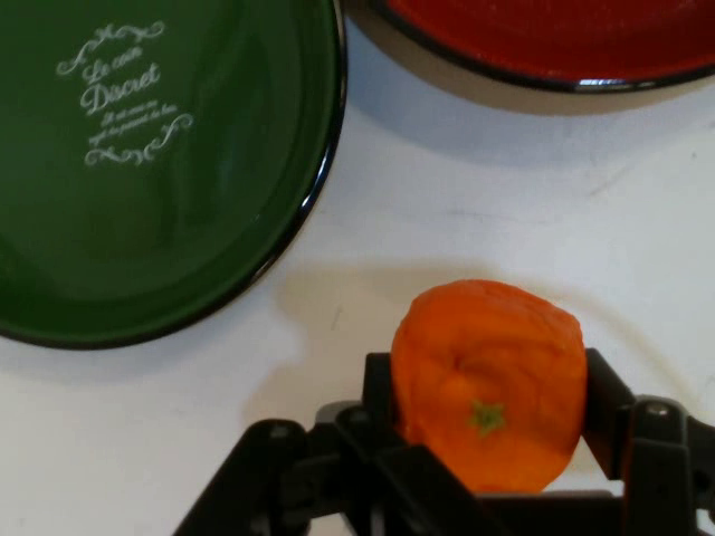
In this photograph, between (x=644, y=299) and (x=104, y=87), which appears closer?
(x=644, y=299)

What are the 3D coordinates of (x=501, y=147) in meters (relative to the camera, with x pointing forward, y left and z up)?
(0.286, -0.060, 0.051)

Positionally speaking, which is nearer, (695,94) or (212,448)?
(695,94)

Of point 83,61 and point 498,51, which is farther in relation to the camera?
point 83,61

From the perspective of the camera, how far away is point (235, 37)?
0.983 feet

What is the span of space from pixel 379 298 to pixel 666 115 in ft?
0.46

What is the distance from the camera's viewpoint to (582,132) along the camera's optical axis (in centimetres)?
28.2

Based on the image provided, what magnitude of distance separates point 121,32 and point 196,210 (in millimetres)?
90

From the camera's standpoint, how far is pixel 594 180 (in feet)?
0.92

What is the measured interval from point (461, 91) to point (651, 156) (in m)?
0.08

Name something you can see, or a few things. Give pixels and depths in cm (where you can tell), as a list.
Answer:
- orange fruit [488,385]
- green plate [225,223]: 29.3 cm

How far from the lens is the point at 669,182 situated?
27.6 cm

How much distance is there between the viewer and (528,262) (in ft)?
0.93

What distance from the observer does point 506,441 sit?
16.2 centimetres

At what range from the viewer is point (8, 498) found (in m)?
0.31

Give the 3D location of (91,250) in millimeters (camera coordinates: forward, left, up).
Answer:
(309, 121, 8)

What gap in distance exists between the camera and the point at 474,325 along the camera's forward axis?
0.17 meters

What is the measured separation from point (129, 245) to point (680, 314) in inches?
9.32
